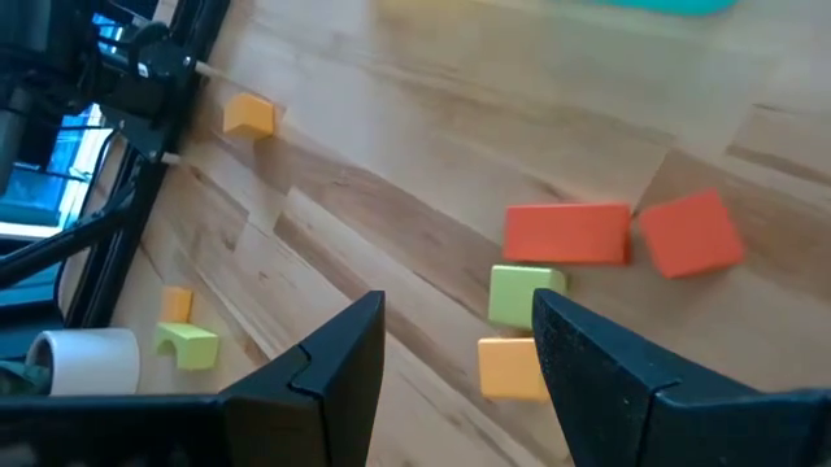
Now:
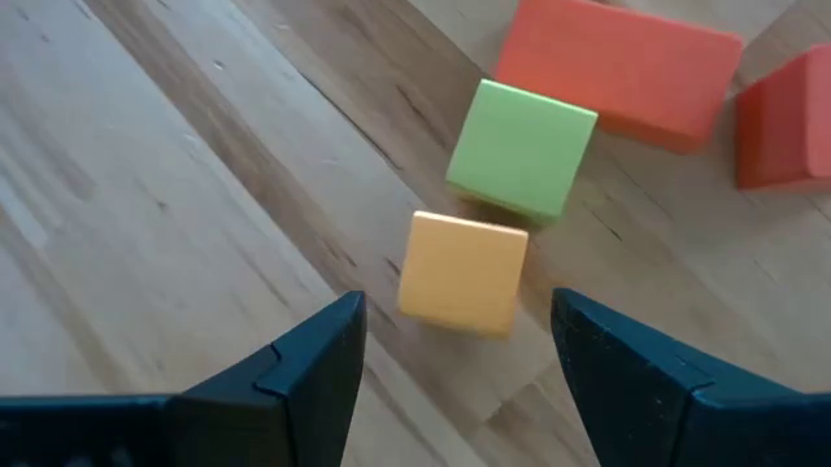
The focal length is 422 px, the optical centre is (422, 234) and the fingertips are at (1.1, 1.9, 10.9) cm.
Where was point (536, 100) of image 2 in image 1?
[518, 271]
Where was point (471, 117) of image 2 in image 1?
[492, 286]
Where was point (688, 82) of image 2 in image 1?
[603, 234]
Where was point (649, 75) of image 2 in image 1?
[581, 236]
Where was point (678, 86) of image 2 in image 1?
[598, 237]
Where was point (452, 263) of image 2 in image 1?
[503, 363]
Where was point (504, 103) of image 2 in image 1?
[504, 276]
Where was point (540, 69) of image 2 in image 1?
[525, 247]
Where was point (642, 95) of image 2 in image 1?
[580, 247]
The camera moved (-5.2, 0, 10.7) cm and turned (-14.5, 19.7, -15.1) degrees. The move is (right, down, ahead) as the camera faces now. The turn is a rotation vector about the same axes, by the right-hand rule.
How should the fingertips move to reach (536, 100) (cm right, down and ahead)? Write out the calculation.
In image 1: (518, 271)
Lens distortion: small
Without the rotation = (518, 271) rotated by (14.5, -19.7, 15.1) degrees = (373, 168)
Parallax in x = 373 - 536 = -163 px
Pixels from centre = 373 - 422 = -49 px
Depth = (focal length * move right - pixels from centre * move ahead) / parallax = (422 * (-5.2) - (-49) * 10.7) / (-163) = (-2194.4 - (-524.3)) / (-163) = -1670.1 / (-163) = 10.2 cm
Right of the camera = (x - centre x) * depth / focal length = (536 - 422) * 10.2 / 422 = 2.8 cm
Down from the camera = (y - centre y) * depth / focal length = (100 - 234) * 10.2 / 422 = -3.2 cm
Offset = (right, down, depth) - fingertips = (2.8, -3.2, 10.2) - (1.1, 1.9, 10.9) = (1.7, -5.1, -0.7) cm
Between the fingers? no
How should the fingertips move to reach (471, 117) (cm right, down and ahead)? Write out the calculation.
In image 1: (492, 286)
Lens distortion: small
Without the rotation = (492, 286) rotated by (14.5, -19.7, 15.1) degrees = (345, 176)
Parallax in x = 345 - 471 = -126 px
Pixels from centre = 345 - 422 = -77 px
Depth = (focal length * move right - pixels from centre * move ahead) / parallax = (422 * (-5.2) - (-77) * 10.7) / (-126) = (-2194.4 - (-823.9)) / (-126) = -1370.5 / (-126) = 10.9 cm
Right of the camera = (x - centre x) * depth / focal length = (471 - 422) * 10.9 / 422 = 1.3 cm
Down from the camera = (y - centre y) * depth / focal length = (117 - 234) * 10.9 / 422 = -3.0 cm
Offset = (right, down, depth) - fingertips = (1.3, -3.0, 10.9) - (1.1, 1.9, 10.9) = (0.2, -4.9, 0.0) cm
Between the fingers? no
